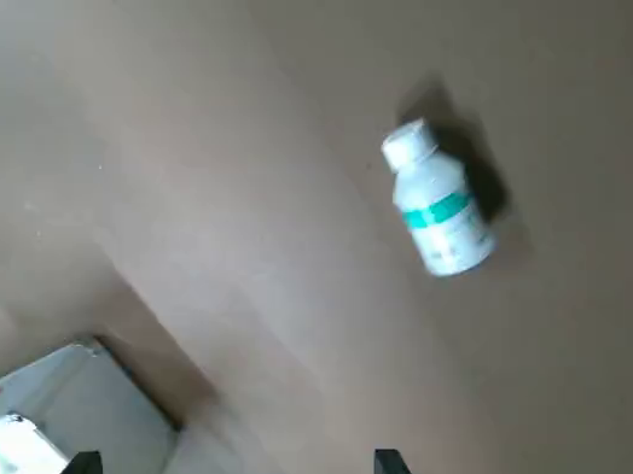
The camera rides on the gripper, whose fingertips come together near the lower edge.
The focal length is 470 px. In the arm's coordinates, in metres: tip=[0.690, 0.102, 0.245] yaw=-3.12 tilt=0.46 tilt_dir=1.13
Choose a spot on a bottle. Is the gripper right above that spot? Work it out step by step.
Bottle: pixel (434, 202)
Where the gripper would land: (326, 208)
Gap right in the image ≈ 0.073 m
Gap up in the image ≈ 0.024 m
Image right, in the arm's axes = (cos(yaw), sin(yaw)) = (cos(-3.12), sin(-3.12)) = (-1.000, -0.022)
Image up, in the arm's axes = (-sin(yaw), cos(yaw)) = (0.022, -1.000)
Move = gap right * image right + gap up * image up = 0.073 * (-1.000, -0.022) + 0.024 * (0.022, -1.000) = (-0.072, -0.026) m
Target = tip + move = (0.690, 0.102) + (-0.072, -0.026) = (0.618, 0.076) m
Length of the move = sqrt((-0.072)^2 + (-0.026)^2) = 0.077 m
Lined up (within 0.02 m)? 0.077 >= 0.02, so no
